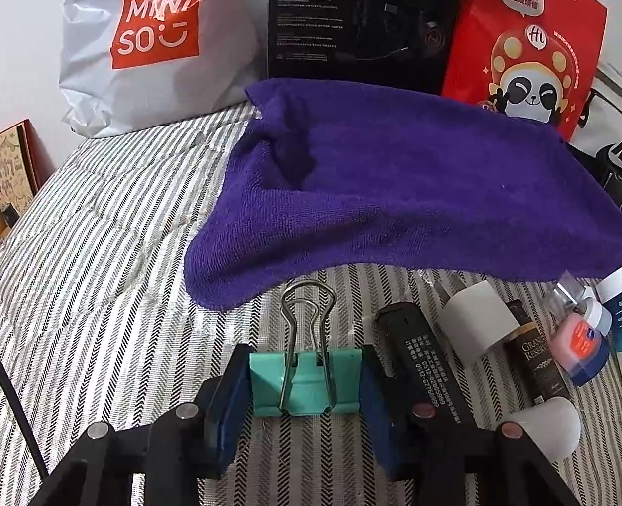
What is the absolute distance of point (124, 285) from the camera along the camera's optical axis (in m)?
0.145

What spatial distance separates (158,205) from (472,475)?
23.5 cm

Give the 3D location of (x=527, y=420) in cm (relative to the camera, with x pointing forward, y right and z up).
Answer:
(8.1, 8.3, -6.1)

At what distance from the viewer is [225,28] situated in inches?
8.84

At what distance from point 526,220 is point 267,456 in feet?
0.564

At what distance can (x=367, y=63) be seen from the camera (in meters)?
0.293

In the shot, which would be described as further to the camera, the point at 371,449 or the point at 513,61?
the point at 513,61

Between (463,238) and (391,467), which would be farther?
(463,238)

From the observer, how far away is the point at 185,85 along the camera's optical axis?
250mm

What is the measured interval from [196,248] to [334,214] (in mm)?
65

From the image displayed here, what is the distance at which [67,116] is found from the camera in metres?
0.254

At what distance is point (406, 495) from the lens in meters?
0.084

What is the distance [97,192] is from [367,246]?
0.709ft

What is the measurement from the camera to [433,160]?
0.238 metres

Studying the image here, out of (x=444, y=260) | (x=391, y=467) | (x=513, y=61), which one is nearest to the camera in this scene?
(x=391, y=467)

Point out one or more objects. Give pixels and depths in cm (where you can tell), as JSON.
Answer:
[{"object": "small jar", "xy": [582, 337]}, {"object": "teal binder clip", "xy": [309, 389], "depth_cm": 10.4}, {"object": "white Miniso bag", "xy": [150, 39], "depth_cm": 19.2}, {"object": "black stick", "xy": [414, 357], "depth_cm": 11.5}, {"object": "dark tube", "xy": [532, 357], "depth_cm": 11.4}, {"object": "striped bed cover", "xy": [109, 278], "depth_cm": 14.7}]

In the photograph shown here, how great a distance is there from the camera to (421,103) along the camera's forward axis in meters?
0.279

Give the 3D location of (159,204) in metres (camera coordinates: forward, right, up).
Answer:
(0.192, -0.104, 0.035)
